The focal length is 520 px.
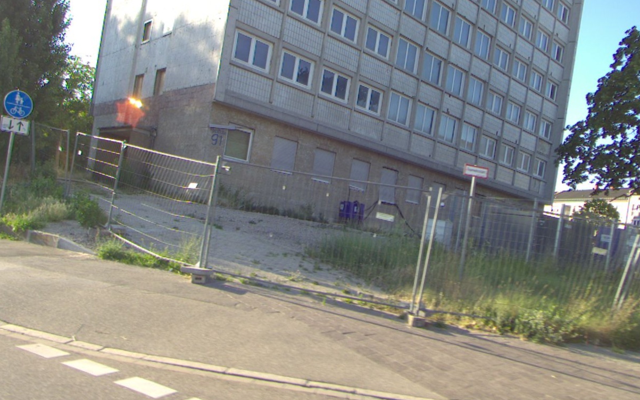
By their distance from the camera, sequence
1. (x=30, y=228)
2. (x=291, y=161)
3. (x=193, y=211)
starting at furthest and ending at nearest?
1. (x=291, y=161)
2. (x=193, y=211)
3. (x=30, y=228)

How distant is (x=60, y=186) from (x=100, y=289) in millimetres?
11093

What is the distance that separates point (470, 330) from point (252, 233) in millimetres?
8332

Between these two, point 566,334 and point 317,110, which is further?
point 317,110

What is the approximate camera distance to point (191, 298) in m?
7.33

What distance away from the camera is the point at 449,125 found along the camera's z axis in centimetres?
3260

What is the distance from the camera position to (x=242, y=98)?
21.1 meters

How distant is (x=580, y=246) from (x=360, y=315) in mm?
7806

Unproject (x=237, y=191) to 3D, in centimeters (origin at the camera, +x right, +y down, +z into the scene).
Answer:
(-332, -34, 2134)

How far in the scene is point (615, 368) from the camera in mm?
6924

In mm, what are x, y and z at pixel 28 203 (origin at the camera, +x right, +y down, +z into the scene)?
(-6921, 99, 12645)

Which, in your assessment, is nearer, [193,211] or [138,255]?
[138,255]

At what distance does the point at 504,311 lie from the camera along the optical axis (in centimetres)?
844

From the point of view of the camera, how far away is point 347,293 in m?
9.38

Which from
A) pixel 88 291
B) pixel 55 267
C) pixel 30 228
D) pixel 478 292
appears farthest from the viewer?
pixel 30 228

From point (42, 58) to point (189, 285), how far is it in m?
13.5

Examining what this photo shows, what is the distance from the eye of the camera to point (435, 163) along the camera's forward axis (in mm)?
29185

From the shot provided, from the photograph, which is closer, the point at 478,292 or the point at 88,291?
the point at 88,291

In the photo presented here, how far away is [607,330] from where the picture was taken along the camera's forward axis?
27.4ft

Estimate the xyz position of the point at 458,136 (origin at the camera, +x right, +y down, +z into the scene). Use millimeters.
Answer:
(8127, -3553, 30695)

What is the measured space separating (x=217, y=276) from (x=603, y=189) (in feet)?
71.8

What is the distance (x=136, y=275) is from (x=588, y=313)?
7.18 metres

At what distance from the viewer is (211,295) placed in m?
7.69
